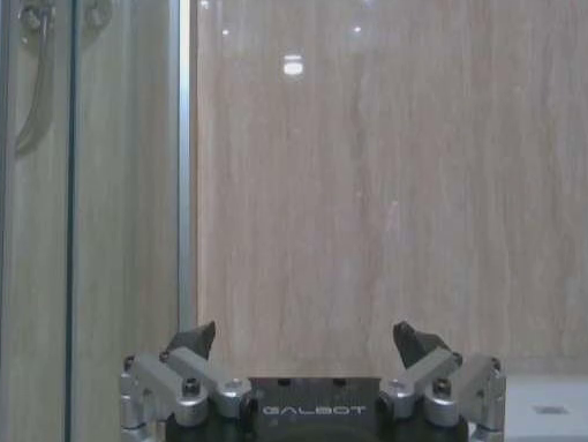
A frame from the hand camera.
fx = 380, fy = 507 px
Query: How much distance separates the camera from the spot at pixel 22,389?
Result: 0.343 meters
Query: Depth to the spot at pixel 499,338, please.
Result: 0.765 meters
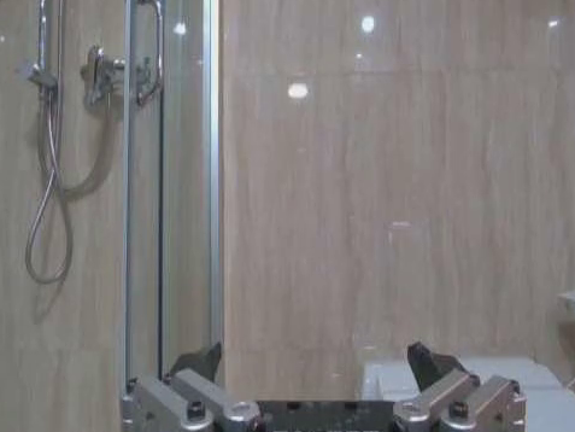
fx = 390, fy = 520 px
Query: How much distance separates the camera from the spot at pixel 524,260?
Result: 1.054 meters
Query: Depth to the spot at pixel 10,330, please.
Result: 1.068 meters
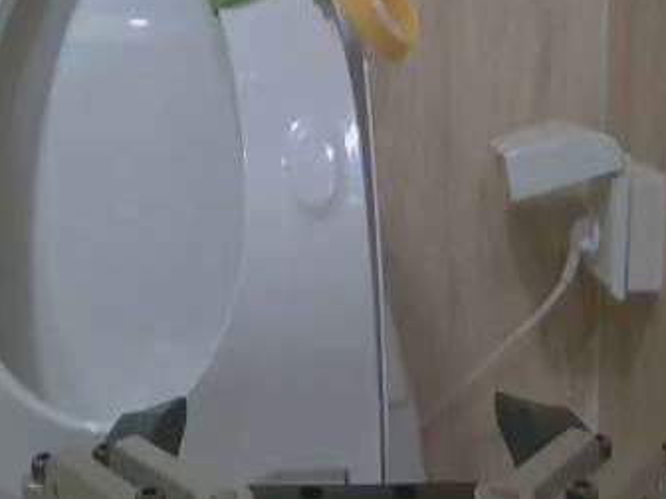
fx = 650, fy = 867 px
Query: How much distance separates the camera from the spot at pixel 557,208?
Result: 0.734 meters
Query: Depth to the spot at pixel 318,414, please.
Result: 0.385 meters
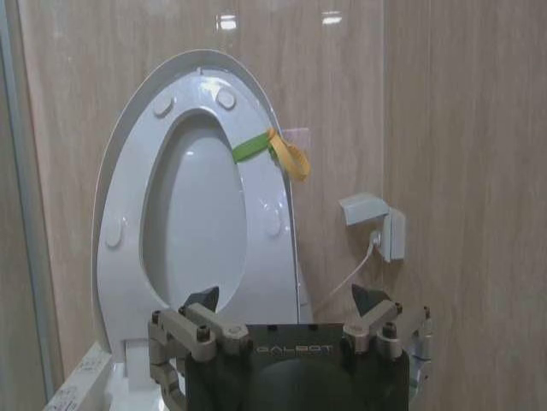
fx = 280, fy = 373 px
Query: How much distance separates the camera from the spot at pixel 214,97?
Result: 0.557 meters
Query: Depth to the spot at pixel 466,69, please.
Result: 0.507 meters
